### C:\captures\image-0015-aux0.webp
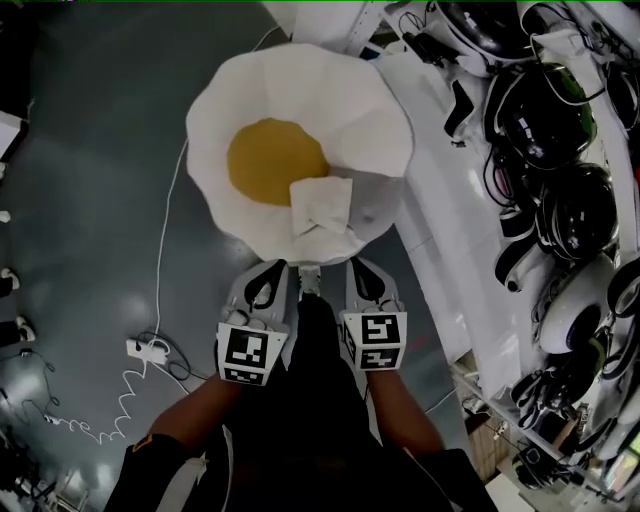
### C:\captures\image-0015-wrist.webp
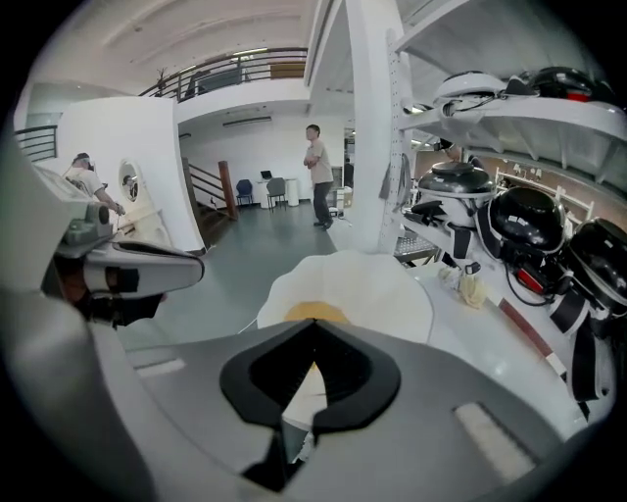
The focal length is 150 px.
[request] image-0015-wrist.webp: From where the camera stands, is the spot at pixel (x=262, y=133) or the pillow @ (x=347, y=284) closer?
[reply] pillow @ (x=347, y=284)
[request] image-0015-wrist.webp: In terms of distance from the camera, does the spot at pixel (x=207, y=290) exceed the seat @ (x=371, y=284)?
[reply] yes
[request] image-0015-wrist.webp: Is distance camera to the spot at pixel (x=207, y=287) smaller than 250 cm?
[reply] yes
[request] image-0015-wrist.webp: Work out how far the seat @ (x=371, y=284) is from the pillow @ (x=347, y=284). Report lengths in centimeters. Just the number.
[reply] 15.1
